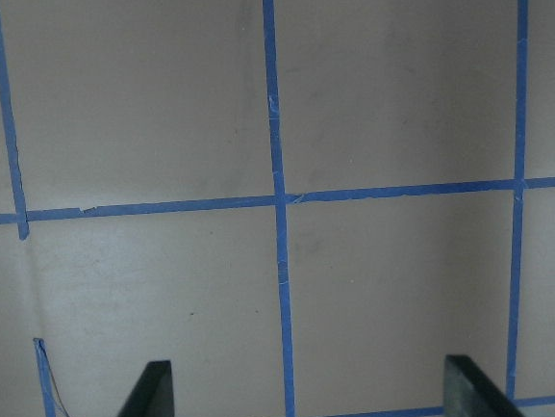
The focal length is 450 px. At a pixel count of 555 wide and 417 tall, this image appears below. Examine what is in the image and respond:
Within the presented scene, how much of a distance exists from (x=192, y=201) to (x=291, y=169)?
10.1 centimetres

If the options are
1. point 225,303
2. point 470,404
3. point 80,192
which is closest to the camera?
point 470,404

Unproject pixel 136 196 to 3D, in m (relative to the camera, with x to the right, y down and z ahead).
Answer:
(-0.135, -0.011, 0.426)

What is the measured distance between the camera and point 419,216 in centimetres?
44.7

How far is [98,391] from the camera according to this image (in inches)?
17.99

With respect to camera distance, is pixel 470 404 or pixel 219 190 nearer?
pixel 470 404

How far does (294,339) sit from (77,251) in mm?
233

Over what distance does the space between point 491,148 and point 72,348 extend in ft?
1.51

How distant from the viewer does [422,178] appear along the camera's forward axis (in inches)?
17.35

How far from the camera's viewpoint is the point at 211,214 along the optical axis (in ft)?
1.42

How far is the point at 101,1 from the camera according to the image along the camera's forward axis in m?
0.40

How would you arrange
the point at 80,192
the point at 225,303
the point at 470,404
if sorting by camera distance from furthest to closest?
the point at 225,303, the point at 80,192, the point at 470,404

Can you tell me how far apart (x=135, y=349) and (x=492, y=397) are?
40.0 centimetres

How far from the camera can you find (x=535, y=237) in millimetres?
458

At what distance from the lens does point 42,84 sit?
0.40m

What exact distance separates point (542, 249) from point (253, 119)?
0.32 m

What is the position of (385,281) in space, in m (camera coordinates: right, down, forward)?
(0.109, 0.074, 0.456)

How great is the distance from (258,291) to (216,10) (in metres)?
0.27

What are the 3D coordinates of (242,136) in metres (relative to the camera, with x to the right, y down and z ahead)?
(-0.033, -0.068, 0.423)

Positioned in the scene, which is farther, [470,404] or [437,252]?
[437,252]

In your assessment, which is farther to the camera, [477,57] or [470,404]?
[477,57]

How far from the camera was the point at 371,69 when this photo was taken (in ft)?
1.38

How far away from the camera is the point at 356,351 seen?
0.47m
